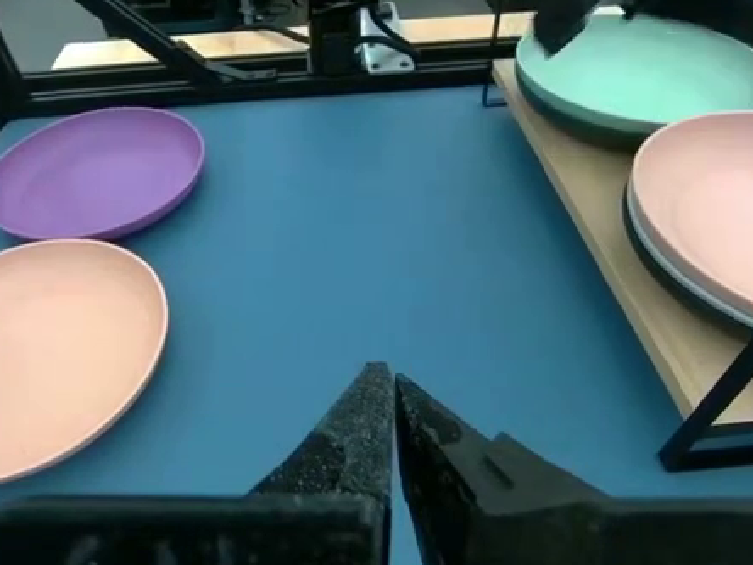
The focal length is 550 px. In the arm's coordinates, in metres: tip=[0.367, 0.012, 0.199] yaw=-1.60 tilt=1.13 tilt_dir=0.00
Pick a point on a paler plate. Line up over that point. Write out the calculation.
Paler plate: at (653, 234)
Spot straight below the gripper: below the picture
Offset right in the picture ≈ 0.157 m
Offset up in the picture ≈ 0.166 m
Picture right, in the arm's axes = (cos(yaw), sin(yaw)) = (cos(-1.60), sin(-1.60)) = (-0.029, -1.000)
Picture up, in the arm's axes = (-sin(yaw), cos(yaw)) = (1.000, -0.029)
Move = offset right × picture right + offset up × picture up = 0.157 × (-0.029, -1.000) + 0.166 × (1.000, -0.029) = (0.161, -0.162) m
Target = tip + move = (0.367, 0.012) + (0.161, -0.162) = (0.528, -0.150) m
Distance to move = √(0.161² + (-0.162)²) = 0.228 m
Lined up already (within 0.02 m)? 0.228 ≥ 0.02, so no
